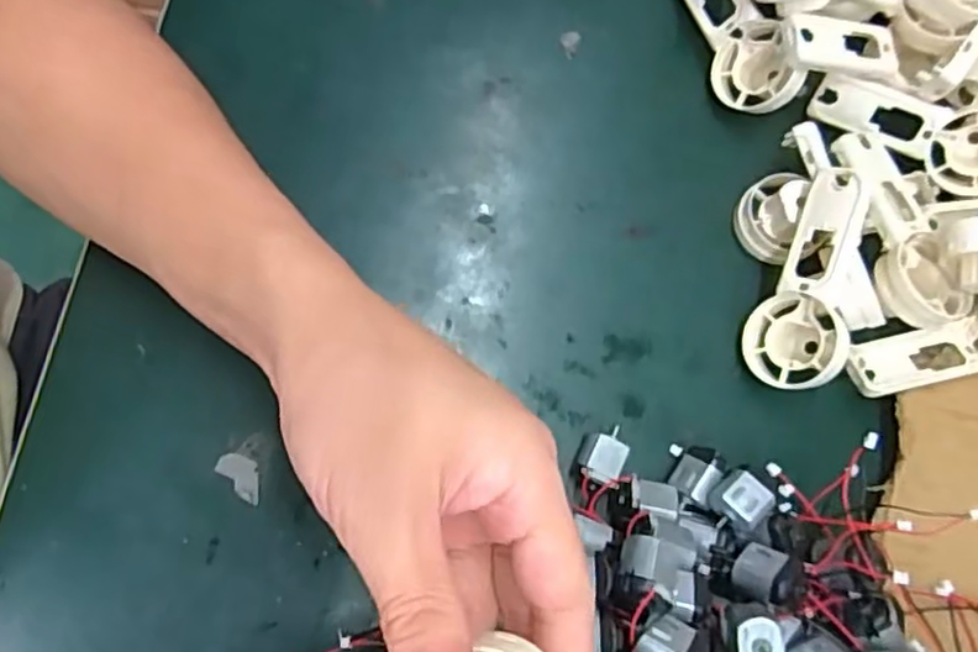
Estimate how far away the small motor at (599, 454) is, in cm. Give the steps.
Edges: (616, 425), (616, 481)
Physical size: about 2.4 cm
Apparent size = 481 - 425 = 56 px
Focal length: about 770 px
Distance from the camera = focal length * physical size / apparent size = 770 * 2.4 / 56 = 33.0 cm
